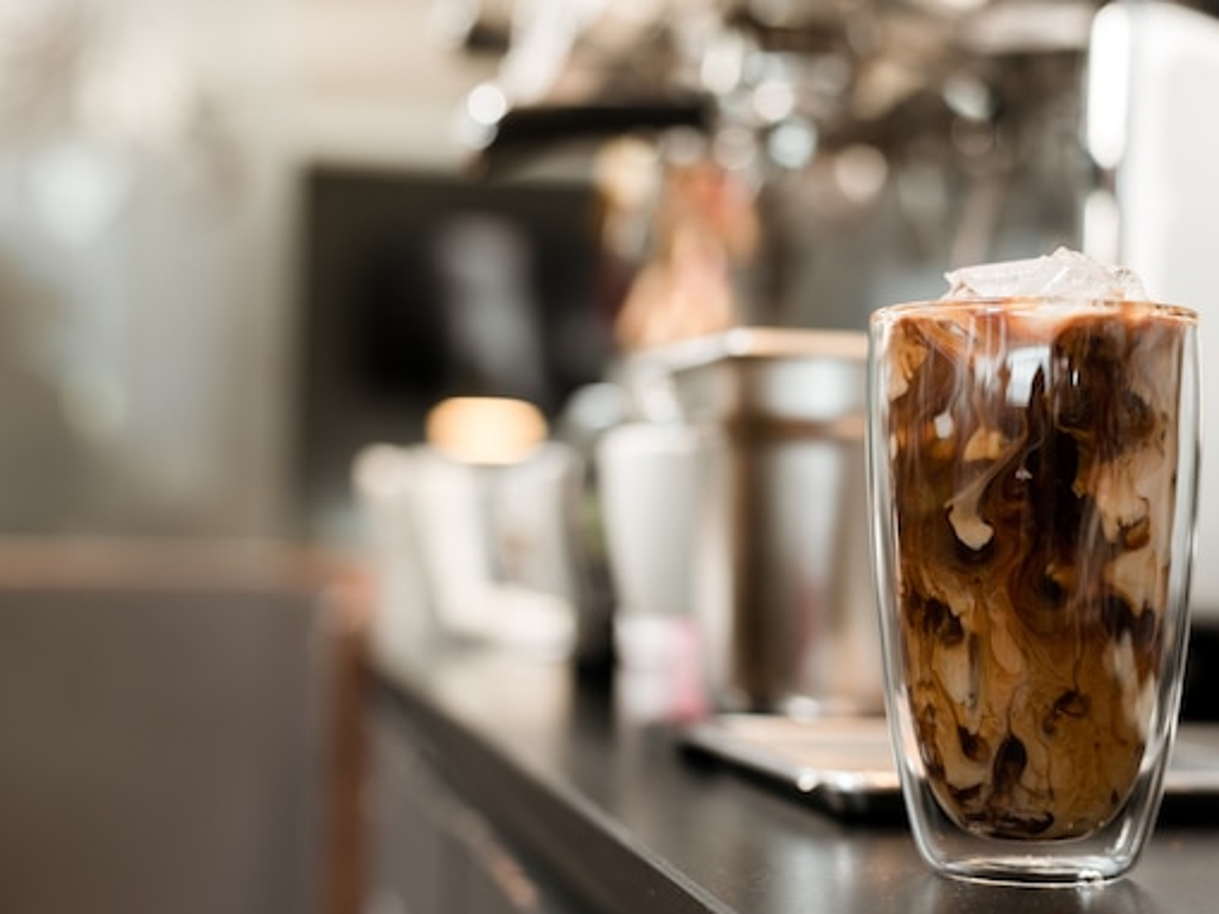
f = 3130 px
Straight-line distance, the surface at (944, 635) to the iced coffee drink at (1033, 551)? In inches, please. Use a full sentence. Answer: Between the surface at (944, 635) and the iced coffee drink at (1033, 551), the distance is 1.3 in.
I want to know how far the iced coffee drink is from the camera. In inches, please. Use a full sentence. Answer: Judging by eye, the iced coffee drink is 30.5 in from the camera.
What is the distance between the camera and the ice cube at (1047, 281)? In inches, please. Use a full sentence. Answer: The range from the camera to the ice cube at (1047, 281) is 30.8 in.
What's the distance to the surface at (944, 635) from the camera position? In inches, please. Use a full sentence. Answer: The camera is separated from the surface at (944, 635) by 30.9 in.
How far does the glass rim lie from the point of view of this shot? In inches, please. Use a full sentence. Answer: From the lens, the glass rim is about 30.5 in away.
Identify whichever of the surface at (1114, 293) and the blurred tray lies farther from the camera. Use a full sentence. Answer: Depth comparison of the surface at (1114, 293) and the blurred tray: the farther is the blurred tray.
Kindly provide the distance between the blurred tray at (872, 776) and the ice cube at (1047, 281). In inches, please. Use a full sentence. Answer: distance from the blurred tray at (872, 776) to the ice cube at (1047, 281) is roughly 7.6 in
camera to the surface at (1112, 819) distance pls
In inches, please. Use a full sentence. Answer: The surface at (1112, 819) appears at a camera distance of 31.0 in.
